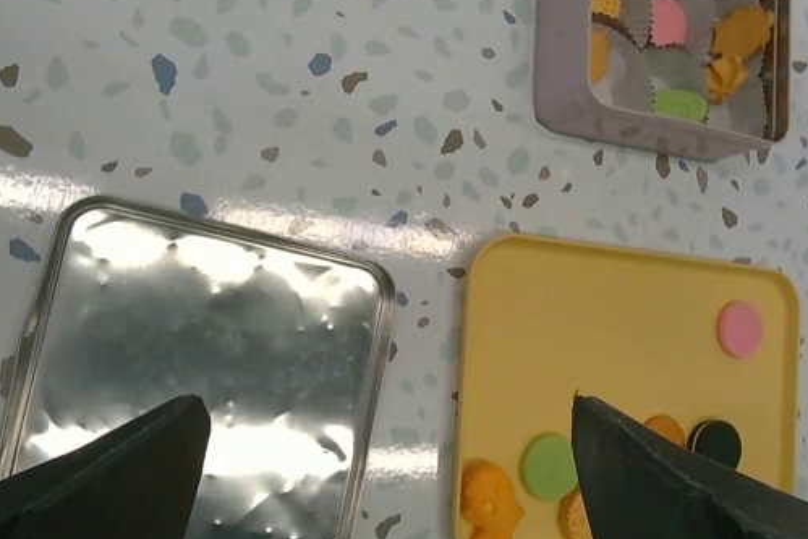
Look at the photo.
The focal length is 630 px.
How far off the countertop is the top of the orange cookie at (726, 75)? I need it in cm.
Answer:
About 4.1 centimeters.
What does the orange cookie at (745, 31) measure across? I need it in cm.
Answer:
About 3.8 centimeters.
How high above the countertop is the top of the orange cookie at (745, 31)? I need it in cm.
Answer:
About 4.3 centimeters.
